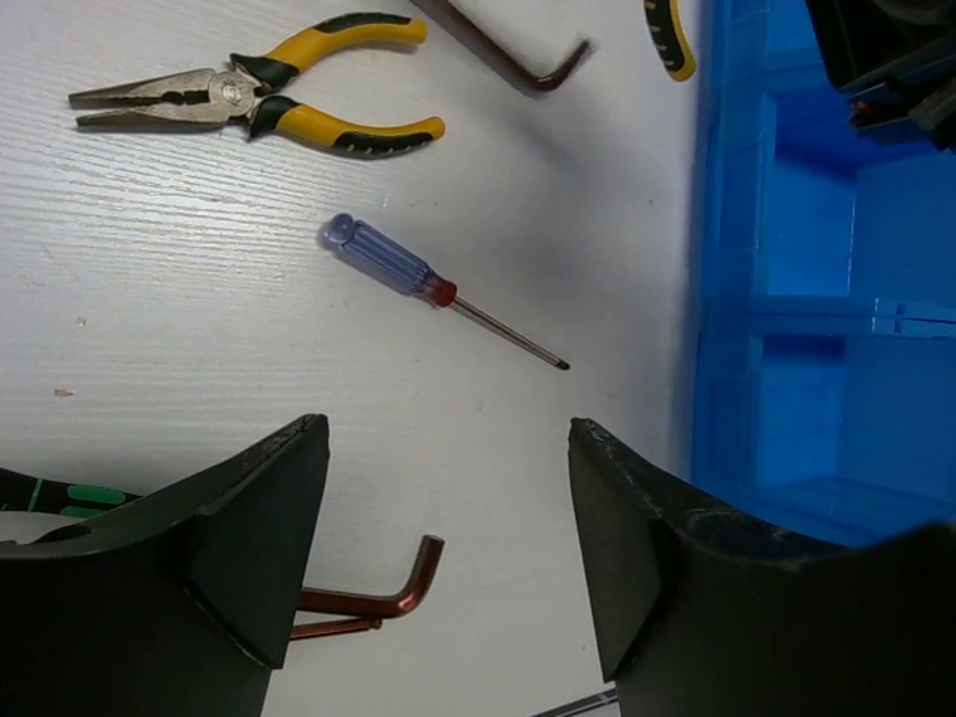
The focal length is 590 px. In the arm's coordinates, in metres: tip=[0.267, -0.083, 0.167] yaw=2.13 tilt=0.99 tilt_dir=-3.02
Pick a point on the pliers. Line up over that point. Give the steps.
Pliers: at (197, 97)
Going straight down, the gripper lands at: (281, 391)
Error right in the picture ≈ -0.038 m
Error up in the picture ≈ 0.125 m
Picture right, in the arm's axes = (cos(yaw), sin(yaw)) = (cos(2.13), sin(2.13)) = (-0.531, 0.848)
Picture up, in the arm's axes = (-sin(yaw), cos(yaw)) = (-0.848, -0.531)
Move = error right × picture right + error up × picture up = -0.038 × (-0.531, 0.848) + 0.125 × (-0.848, -0.531) = (-0.086, -0.099) m
Target = tip + move = (0.267, -0.083) + (-0.086, -0.099) = (0.181, -0.182) m
Distance to move = √((-0.086)² + (-0.099)²) = 0.131 m
Already lined up (within 0.02 m)? 0.131 ≥ 0.02, so no
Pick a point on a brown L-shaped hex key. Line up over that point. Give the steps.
Brown L-shaped hex key: at (366, 611)
Going straight down, the gripper lands at: (281, 391)
Error right in the picture ≈ 0.042 m
Error up in the picture ≈ -0.117 m
Picture right, in the arm's axes = (cos(yaw), sin(yaw)) = (cos(2.13), sin(2.13)) = (-0.531, 0.848)
Picture up, in the arm's axes = (-sin(yaw), cos(yaw)) = (-0.848, -0.531)
Move = error right × picture right + error up × picture up = 0.042 × (-0.531, 0.848) + (-0.117) × (-0.848, -0.531) = (0.077, 0.098) m
Target = tip + move = (0.267, -0.083) + (0.077, 0.098) = (0.344, 0.015) m
Distance to move = √(0.077² + 0.098²) = 0.125 m
Already lined up (within 0.02 m)? 0.125 ≥ 0.02, so no
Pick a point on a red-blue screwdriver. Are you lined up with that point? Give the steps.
Red-blue screwdriver: at (386, 260)
Going straight down, the gripper lands at: (281, 391)
Error right in the picture ≈ 0.048 m
Error up in the picture ≈ 0.063 m
Picture right, in the arm's axes = (cos(yaw), sin(yaw)) = (cos(2.13), sin(2.13)) = (-0.531, 0.848)
Picture up, in the arm's axes = (-sin(yaw), cos(yaw)) = (-0.848, -0.531)
Move = error right × picture right + error up × picture up = 0.048 × (-0.531, 0.848) + 0.063 × (-0.848, -0.531) = (-0.079, 0.007) m
Target = tip + move = (0.267, -0.083) + (-0.079, 0.007) = (0.188, -0.076) m
Distance to move = √((-0.079)² + 0.007²) = 0.079 m
Lined up (within 0.02 m)? 0.079 ≥ 0.02, so no
